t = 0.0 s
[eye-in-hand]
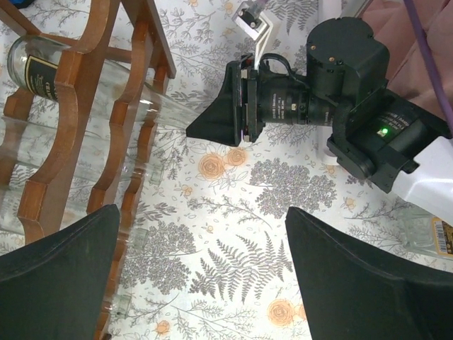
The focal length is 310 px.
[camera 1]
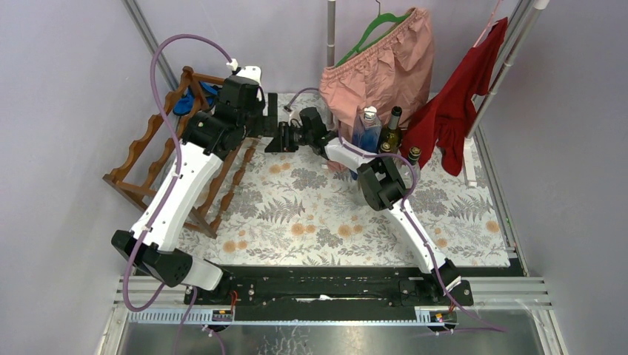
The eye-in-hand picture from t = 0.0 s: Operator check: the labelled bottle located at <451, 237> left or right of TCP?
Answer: Right for the labelled bottle located at <451, 237>.
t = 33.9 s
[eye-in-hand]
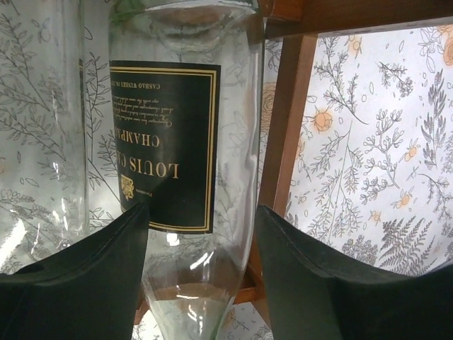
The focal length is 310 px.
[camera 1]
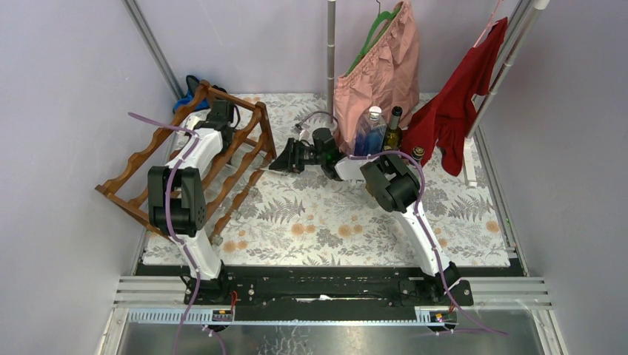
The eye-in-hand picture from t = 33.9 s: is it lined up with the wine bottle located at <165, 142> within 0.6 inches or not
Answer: no
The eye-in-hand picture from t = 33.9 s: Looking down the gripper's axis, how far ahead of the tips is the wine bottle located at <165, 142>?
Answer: Around 1.0 inches forward.
